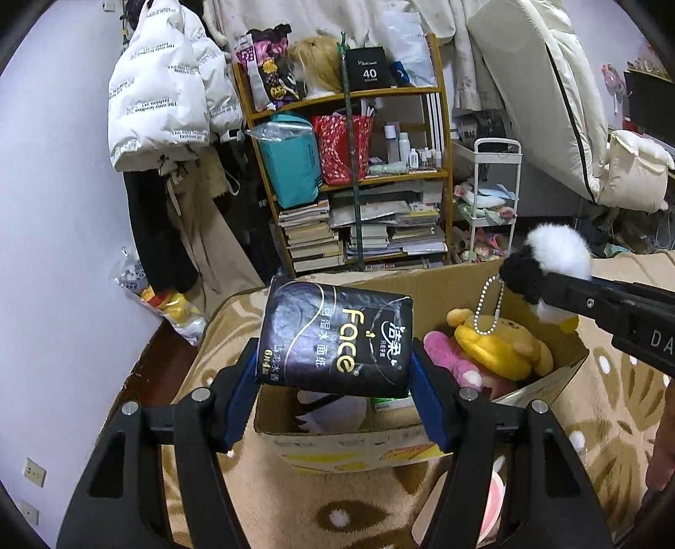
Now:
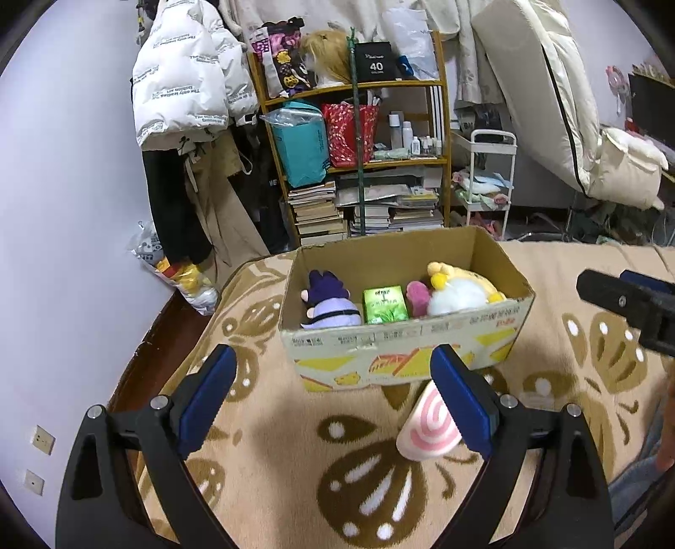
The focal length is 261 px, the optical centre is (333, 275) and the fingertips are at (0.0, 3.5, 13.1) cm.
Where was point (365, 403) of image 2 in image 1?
[374, 487]
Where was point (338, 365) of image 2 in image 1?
[338, 458]
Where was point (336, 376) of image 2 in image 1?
[336, 465]
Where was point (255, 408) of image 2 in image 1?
[242, 484]
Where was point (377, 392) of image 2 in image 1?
[389, 475]
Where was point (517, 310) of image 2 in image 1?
[567, 375]
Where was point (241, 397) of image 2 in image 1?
[226, 469]
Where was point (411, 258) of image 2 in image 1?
[426, 300]
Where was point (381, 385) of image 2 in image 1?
[393, 467]
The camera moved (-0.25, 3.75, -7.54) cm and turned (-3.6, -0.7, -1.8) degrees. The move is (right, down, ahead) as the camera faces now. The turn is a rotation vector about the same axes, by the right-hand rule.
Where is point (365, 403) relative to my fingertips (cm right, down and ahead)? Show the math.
Same point in image 1: (374, 487)
Lens distortion: too large to triangulate
Estimated depth: about 25.8 cm
Right of the camera: about 3.4 cm
Down from the camera: about 13.9 cm
Offset = (right, down, depth) - fingertips = (3.4, 13.9, 25.8) - (0.0, 3.5, 13.1) = (3.4, 10.4, 12.7) cm
Between the fingers? no
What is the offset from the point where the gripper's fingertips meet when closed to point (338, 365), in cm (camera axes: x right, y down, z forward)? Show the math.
Same point in image 1: (338, 458)
Lens distortion: too large to triangulate
Estimated depth: about 23.8 cm
Right of the camera: about 0.4 cm
Down from the camera: about 8.6 cm
Offset = (right, down, depth) - fingertips = (0.4, 8.6, 23.8) - (0.0, 3.5, 13.1) = (0.4, 5.1, 10.7) cm
Between the fingers? no
